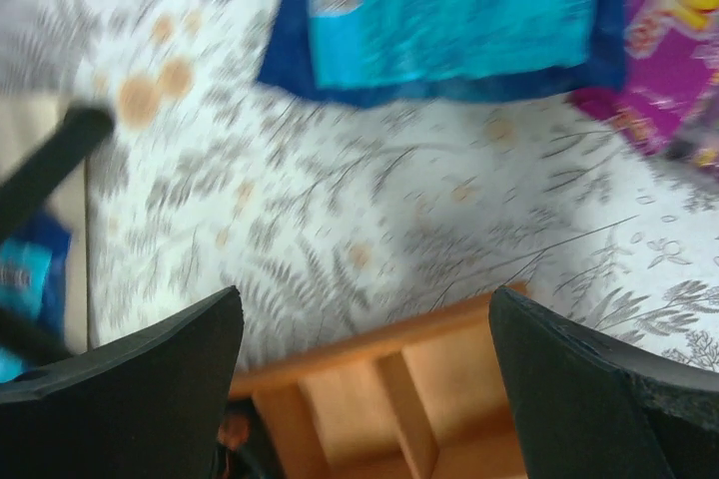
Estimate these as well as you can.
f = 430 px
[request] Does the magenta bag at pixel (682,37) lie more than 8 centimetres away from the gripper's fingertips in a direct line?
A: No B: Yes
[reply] B
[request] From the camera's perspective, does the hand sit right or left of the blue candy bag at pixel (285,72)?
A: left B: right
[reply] B
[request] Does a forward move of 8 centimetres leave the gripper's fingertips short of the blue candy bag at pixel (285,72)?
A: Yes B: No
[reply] A
